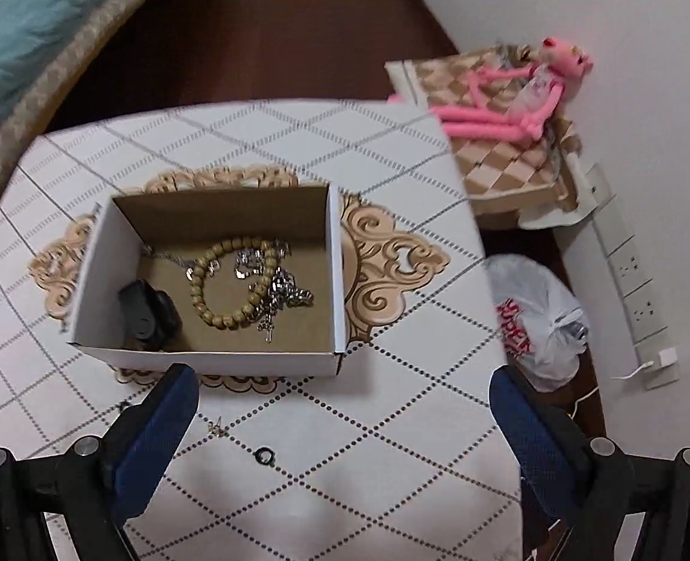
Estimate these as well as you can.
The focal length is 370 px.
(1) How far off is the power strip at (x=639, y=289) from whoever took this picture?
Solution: It's 511 mm away.
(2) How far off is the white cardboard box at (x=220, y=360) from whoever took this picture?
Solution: It's 211 mm away.
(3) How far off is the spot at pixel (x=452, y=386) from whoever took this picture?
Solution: It's 267 mm away.
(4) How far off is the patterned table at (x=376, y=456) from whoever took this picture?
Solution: It's 243 mm away.
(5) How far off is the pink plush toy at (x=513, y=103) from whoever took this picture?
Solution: It's 681 mm away.
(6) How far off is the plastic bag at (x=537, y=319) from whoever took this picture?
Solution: It's 582 mm away.
